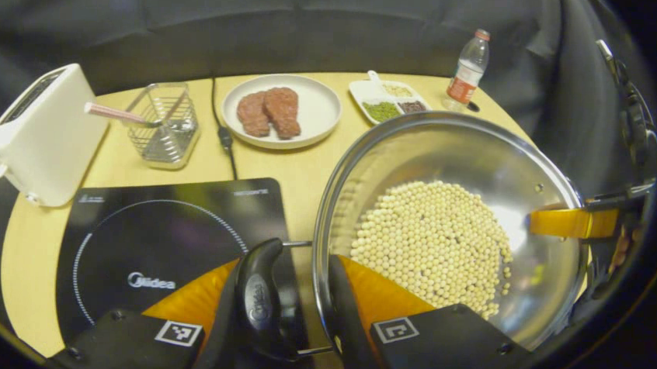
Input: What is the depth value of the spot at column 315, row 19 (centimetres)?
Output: about 19.7 centimetres
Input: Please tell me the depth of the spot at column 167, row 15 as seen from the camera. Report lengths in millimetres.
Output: about 143 millimetres
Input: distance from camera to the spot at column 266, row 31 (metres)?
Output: about 0.196 metres
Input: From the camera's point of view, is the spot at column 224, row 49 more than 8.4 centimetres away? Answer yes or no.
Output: yes
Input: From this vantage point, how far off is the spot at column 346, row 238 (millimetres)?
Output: about 124 millimetres
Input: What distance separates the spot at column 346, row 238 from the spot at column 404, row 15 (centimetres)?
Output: about 27.2 centimetres
